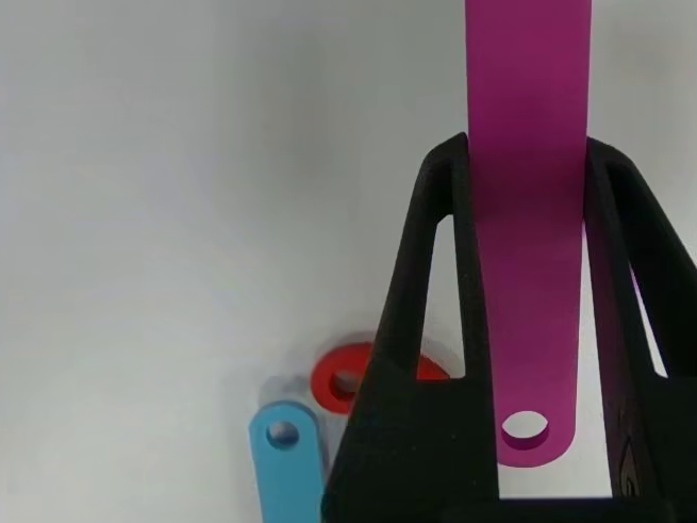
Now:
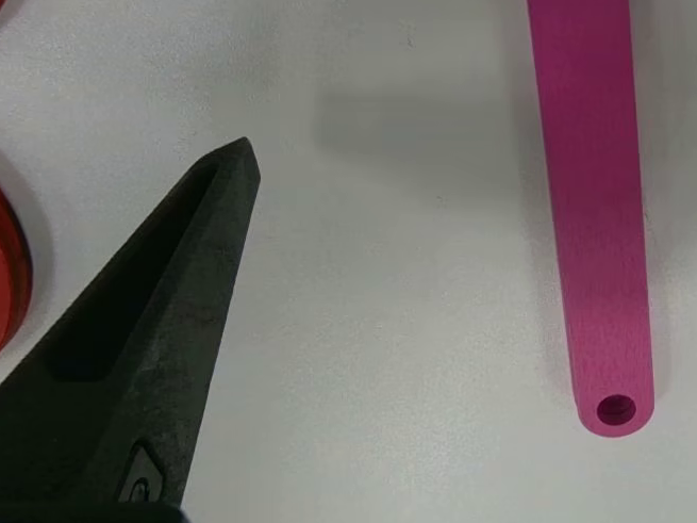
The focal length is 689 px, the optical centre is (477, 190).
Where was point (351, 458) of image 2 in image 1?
out of view
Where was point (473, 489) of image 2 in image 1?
out of view
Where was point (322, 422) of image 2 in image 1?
out of view
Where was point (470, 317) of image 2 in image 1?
out of view
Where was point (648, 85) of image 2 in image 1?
out of view
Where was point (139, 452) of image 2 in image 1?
on the gripper
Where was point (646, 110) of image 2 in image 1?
out of view
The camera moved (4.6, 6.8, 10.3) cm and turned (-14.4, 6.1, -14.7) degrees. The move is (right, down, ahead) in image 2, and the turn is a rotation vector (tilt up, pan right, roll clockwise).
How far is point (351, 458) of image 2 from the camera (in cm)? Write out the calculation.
Match in image 1: out of view, so can't triangulate
Depth by eye ≈ 17.2 cm
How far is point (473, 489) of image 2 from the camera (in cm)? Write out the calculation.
Match in image 1: out of view, so can't triangulate
Depth by eye ≈ 17.6 cm
